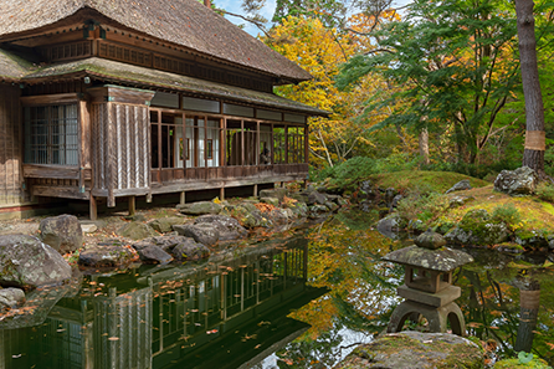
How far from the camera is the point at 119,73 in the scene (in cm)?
1164

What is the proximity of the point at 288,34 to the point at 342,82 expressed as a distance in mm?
7072

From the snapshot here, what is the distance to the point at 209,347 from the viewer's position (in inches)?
236

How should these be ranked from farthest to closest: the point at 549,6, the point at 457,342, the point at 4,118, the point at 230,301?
the point at 549,6 → the point at 4,118 → the point at 230,301 → the point at 457,342

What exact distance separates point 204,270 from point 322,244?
153 inches

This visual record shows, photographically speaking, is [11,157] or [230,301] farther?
[11,157]

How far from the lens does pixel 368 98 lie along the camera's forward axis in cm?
2347

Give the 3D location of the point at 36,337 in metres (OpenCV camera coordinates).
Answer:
(-3.15, 2.00, 6.08)

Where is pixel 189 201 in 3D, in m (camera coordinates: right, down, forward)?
(-3.03, 0.59, 15.89)

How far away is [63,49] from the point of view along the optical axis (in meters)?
13.1

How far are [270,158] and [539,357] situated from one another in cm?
1530

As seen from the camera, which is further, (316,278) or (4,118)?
(4,118)

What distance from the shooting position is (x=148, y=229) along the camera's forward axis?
11209 millimetres

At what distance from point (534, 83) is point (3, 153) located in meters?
15.2

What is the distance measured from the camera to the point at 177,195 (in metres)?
15.2

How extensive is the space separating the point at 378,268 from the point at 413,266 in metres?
4.16

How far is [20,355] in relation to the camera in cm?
556

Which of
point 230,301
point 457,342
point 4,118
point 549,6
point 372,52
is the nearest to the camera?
point 457,342

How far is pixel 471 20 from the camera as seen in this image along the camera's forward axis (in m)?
16.1

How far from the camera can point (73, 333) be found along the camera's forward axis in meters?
6.22

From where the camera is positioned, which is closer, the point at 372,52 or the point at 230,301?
the point at 230,301

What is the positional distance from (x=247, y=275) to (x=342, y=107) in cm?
1654

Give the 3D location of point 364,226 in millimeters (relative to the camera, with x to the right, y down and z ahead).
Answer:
(2828, 1351, 14627)
